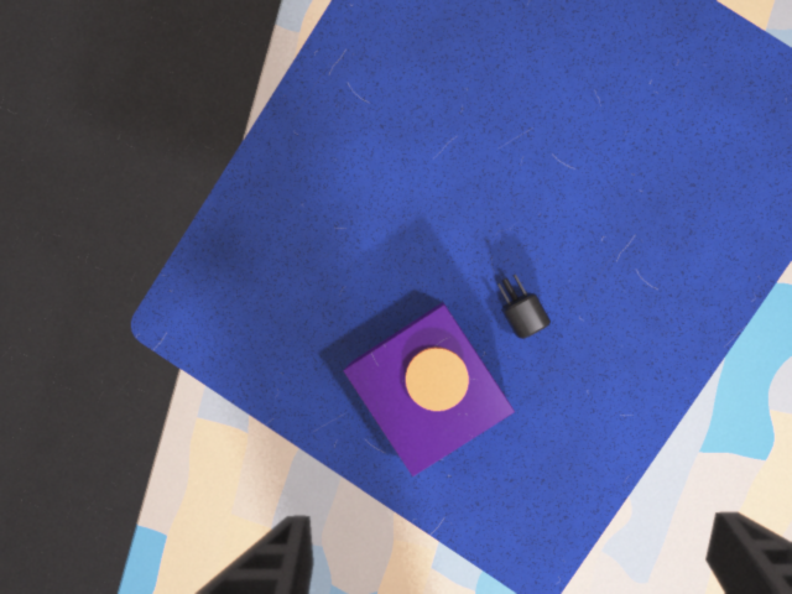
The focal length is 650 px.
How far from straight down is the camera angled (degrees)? 4
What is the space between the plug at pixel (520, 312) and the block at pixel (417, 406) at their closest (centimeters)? 3.0
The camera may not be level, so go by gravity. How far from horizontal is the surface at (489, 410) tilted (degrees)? 0
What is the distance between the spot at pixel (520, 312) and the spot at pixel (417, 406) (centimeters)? 9.3
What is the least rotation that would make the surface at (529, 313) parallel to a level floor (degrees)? 1
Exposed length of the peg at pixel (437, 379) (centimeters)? 1.0
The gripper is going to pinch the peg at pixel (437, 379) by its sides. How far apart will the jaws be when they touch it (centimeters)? 4.0
